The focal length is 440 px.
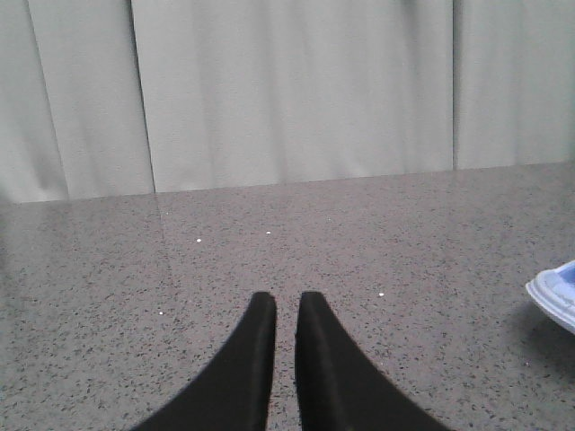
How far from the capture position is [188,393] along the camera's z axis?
6.9 centimetres

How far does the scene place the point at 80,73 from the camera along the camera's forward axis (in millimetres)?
564

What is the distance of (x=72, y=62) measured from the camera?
1.828 feet

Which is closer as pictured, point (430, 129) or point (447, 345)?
point (447, 345)

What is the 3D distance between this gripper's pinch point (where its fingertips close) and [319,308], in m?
0.019

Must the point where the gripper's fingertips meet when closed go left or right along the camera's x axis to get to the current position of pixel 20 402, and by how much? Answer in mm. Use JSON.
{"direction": "left", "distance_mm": 149}

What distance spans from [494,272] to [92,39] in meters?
0.519

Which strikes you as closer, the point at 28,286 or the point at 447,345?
the point at 447,345

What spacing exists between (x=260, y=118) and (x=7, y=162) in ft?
1.150

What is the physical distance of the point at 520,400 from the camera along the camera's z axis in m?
0.227

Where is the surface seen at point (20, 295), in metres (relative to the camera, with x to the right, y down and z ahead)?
(-0.221, 0.081, 0.368)

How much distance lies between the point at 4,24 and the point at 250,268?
44.9 cm

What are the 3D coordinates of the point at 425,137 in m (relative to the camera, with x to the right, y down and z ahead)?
(0.199, -0.086, 0.643)

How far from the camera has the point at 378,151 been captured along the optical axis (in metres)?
0.640

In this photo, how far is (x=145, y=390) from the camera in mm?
252

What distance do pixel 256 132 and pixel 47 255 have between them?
0.984 ft

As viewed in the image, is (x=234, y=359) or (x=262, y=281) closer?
(x=234, y=359)

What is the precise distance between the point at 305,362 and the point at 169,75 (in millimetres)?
541

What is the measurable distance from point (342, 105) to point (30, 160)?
435 mm

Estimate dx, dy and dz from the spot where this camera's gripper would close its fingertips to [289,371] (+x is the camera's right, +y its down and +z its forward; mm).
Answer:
(1, 68, 143)

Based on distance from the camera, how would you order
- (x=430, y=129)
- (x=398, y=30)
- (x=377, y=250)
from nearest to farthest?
(x=377, y=250) < (x=398, y=30) < (x=430, y=129)

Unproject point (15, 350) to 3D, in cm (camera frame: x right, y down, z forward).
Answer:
(-18.0, 10.2, 29.6)

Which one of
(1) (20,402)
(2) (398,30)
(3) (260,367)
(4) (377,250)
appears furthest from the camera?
(2) (398,30)

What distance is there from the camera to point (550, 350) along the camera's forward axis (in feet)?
0.860

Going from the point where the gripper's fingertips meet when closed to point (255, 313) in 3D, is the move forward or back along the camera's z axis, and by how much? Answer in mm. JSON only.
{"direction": "back", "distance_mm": 19}

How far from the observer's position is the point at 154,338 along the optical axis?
299 millimetres

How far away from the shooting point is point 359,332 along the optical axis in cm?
29.0
